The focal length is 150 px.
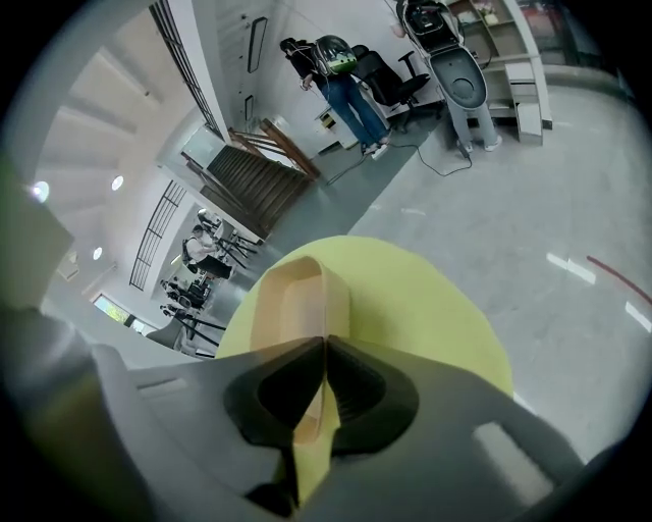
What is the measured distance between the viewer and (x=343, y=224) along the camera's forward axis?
108.6 centimetres

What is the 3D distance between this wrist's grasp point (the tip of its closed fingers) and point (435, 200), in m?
1.291

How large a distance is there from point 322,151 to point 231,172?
2.450 metres

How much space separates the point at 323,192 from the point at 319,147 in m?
2.778

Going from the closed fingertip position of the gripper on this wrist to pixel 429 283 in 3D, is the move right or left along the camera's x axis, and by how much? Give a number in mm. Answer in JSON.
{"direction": "right", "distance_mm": 104}

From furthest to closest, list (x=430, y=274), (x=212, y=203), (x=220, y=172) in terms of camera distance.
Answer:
(x=220, y=172), (x=212, y=203), (x=430, y=274)

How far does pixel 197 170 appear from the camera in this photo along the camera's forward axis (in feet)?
9.057

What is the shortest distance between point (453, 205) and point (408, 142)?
2.512ft

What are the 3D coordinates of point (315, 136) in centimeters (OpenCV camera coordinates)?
(-28.6, -303.3, 314.0)

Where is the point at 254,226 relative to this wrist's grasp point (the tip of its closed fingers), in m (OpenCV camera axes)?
(-1.152, -0.595, 2.182)

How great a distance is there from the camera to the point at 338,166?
77.61 inches

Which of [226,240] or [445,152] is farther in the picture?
[226,240]

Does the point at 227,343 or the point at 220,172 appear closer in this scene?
the point at 227,343

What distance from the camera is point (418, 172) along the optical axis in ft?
3.346

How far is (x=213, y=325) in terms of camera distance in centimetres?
135.8

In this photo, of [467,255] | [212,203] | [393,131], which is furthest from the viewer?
[212,203]

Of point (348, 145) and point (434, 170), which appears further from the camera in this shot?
point (348, 145)

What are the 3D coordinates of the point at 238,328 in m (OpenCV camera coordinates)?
(-0.251, 0.194, 0.384)

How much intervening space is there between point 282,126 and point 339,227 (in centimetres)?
436.0

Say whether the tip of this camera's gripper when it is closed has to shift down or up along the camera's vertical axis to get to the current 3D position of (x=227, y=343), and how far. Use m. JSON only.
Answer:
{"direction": "down", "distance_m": 0.189}

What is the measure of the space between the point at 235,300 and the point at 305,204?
63.92 inches

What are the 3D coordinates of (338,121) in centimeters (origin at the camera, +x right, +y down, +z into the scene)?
(18.0, -214.7, 189.9)

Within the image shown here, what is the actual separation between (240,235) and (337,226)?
2.124 metres

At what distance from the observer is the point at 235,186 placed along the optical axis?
10.157 feet

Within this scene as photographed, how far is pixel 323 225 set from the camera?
1288mm

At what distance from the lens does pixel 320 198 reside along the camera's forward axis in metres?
1.710

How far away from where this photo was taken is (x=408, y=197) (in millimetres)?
1055
